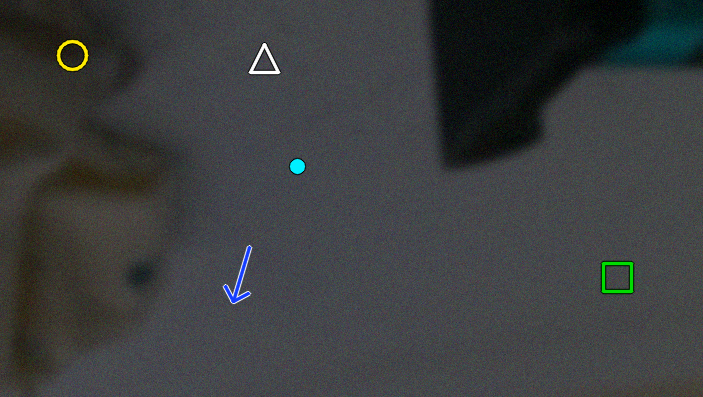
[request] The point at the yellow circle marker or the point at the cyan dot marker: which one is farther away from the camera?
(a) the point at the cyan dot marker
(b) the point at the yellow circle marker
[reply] a
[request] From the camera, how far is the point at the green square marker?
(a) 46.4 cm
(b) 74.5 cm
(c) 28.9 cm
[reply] c
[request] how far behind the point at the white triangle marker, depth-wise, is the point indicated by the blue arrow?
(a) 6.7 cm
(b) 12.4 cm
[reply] b
